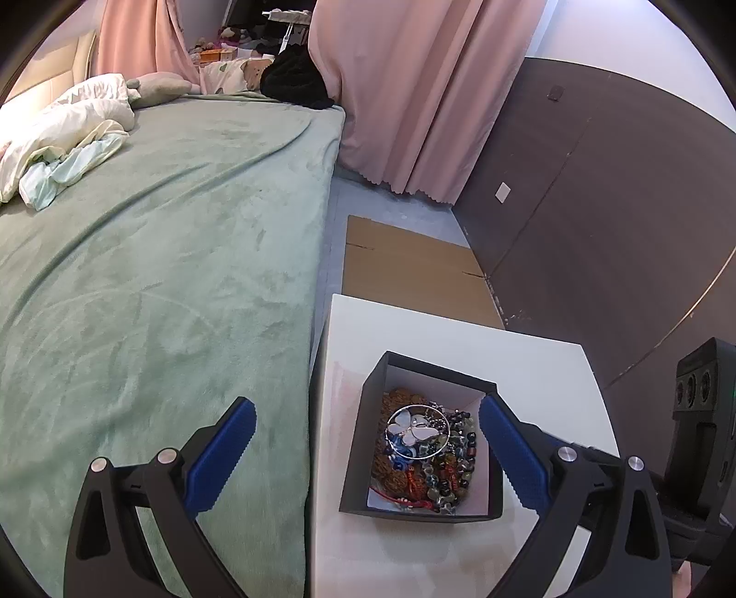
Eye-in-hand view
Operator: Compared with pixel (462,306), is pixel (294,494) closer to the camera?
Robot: Yep
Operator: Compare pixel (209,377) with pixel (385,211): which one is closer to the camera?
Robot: pixel (209,377)
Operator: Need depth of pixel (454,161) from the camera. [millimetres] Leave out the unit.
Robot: 1389
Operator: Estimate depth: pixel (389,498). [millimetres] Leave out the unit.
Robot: 171
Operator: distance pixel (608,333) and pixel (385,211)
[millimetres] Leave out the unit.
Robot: 1220
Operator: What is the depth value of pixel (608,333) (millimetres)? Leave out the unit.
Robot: 609
